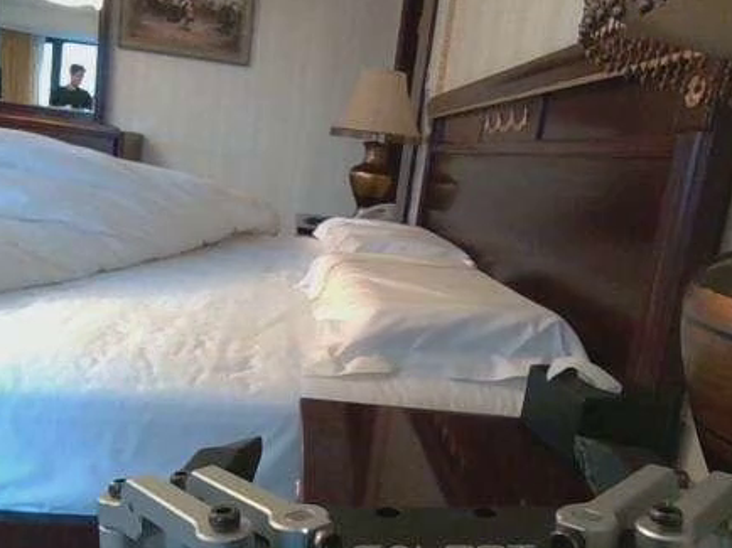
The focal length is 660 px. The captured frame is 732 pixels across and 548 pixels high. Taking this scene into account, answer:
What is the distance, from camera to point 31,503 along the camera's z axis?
2.907ft

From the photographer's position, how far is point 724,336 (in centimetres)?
39.9

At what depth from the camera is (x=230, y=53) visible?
13.920 ft

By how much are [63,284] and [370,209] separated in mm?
1747

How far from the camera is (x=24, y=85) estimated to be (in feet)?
13.562

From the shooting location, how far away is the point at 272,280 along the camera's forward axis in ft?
5.518

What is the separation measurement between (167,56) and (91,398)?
12.383ft

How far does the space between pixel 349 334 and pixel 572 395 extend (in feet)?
1.365

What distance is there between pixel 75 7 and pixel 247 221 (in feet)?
8.973

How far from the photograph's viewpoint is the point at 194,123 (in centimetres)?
430.4

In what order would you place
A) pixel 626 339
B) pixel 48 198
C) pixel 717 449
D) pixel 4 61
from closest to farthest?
1. pixel 717 449
2. pixel 626 339
3. pixel 48 198
4. pixel 4 61

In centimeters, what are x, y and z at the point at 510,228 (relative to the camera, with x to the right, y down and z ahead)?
(37.1, -11.6, 168.3)

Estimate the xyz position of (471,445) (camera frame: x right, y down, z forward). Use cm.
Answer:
(12.1, 19.6, 74.2)

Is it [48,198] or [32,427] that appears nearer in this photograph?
[32,427]

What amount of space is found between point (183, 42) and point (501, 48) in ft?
9.006

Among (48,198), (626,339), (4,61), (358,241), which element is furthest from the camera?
(4,61)

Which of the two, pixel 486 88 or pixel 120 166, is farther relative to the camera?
pixel 486 88

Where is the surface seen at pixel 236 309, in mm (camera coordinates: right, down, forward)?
(-255, 71, 1329)

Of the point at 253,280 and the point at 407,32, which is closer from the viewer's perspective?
the point at 253,280

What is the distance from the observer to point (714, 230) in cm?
89.4

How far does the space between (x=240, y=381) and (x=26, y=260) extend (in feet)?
2.032

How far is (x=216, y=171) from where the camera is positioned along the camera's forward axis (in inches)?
171.94

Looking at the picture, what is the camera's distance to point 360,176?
10.397ft
